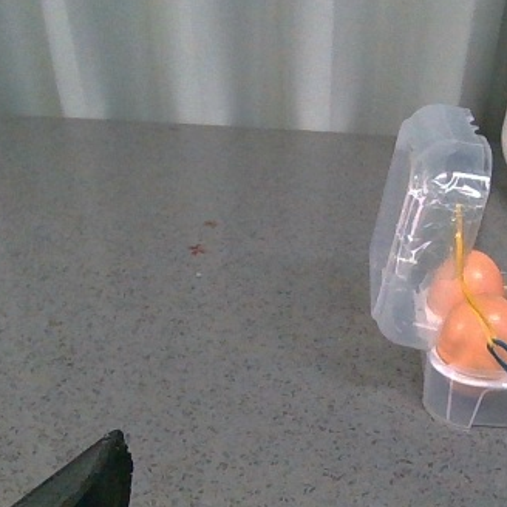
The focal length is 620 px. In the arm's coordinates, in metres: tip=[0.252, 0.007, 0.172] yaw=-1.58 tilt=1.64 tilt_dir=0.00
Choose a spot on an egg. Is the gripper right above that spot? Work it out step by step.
Egg: at (462, 337)
Going straight down, the gripper lands: below the image
Gap right in the image ≈ 0.057 m
Gap up in the image ≈ 0.177 m
Image right, in the arm's axes = (cos(yaw), sin(yaw)) = (cos(-1.58), sin(-1.58)) = (-0.009, -1.000)
Image up, in the arm's axes = (-sin(yaw), cos(yaw)) = (1.000, -0.009)
Move = gap right × image right + gap up × image up = 0.057 × (-0.009, -1.000) + 0.177 × (1.000, -0.009) = (0.176, -0.059) m
Target = tip + move = (0.252, 0.007) + (0.176, -0.059) = (0.428, -0.052) m
Distance to move = √(0.176² + (-0.059)²) = 0.186 m
Lined up (within 0.02 m)? 0.186 ≥ 0.02, so no
